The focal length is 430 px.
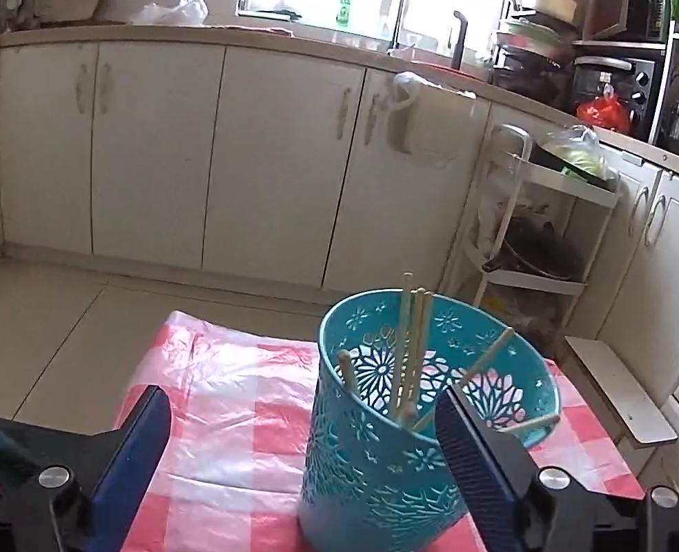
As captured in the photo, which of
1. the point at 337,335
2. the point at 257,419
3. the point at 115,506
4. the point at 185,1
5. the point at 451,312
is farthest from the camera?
the point at 185,1

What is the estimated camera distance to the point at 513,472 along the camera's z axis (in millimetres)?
78

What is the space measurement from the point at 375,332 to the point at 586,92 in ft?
5.347

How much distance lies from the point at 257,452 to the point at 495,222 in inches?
38.52

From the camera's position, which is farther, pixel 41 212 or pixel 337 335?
pixel 41 212

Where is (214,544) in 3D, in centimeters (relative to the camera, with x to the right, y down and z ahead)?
(-7.8, 17.6, 22.8)

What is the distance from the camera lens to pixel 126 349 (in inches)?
38.48

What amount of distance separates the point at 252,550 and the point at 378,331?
169 millimetres

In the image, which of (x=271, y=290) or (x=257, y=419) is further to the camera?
(x=271, y=290)

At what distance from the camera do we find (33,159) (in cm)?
101.6

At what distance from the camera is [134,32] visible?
2.956 feet

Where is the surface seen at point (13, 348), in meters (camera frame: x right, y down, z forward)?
(-0.833, 0.189, 0.842)

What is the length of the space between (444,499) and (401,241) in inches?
43.91

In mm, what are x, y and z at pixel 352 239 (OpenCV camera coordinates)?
(38, -107, 1251)

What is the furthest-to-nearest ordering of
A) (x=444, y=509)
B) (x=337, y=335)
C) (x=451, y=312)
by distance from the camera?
(x=451, y=312) → (x=337, y=335) → (x=444, y=509)

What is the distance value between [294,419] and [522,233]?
1.011 m

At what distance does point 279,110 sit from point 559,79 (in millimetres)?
1168

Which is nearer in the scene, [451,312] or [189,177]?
[451,312]

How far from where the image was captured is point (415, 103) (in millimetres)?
960

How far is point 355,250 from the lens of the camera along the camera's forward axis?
1268 millimetres

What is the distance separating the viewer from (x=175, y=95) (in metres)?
1.003

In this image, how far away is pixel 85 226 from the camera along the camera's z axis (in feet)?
3.755

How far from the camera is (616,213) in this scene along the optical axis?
101.1 centimetres
